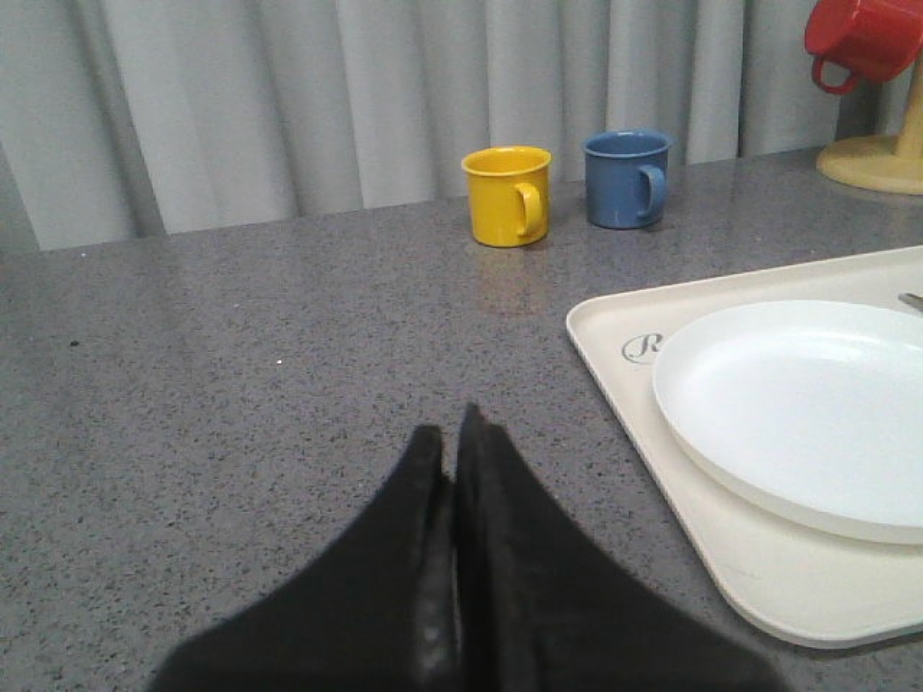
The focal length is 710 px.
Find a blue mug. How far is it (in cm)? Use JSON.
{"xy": [626, 159], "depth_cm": 58.4}
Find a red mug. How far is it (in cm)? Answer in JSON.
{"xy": [873, 36], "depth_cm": 57.9}
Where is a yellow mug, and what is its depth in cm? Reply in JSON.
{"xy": [508, 176], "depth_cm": 57.1}
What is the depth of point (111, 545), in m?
0.335
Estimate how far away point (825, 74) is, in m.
0.674
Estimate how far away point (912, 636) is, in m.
0.257
